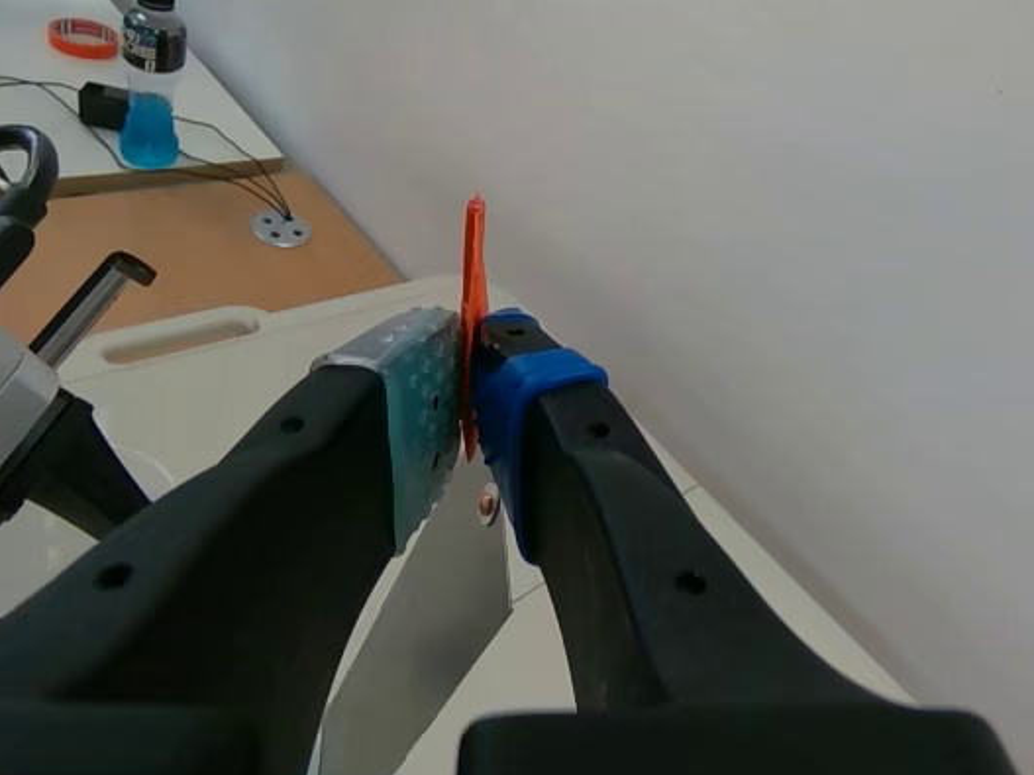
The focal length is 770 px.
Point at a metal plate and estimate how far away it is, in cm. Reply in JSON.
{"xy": [271, 228], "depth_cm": 98.5}
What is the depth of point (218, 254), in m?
0.918
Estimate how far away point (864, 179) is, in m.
0.568
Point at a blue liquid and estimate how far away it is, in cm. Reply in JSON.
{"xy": [150, 140], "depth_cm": 97.1}
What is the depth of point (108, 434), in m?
0.438
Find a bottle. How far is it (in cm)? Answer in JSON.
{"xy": [154, 36], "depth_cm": 87.4}
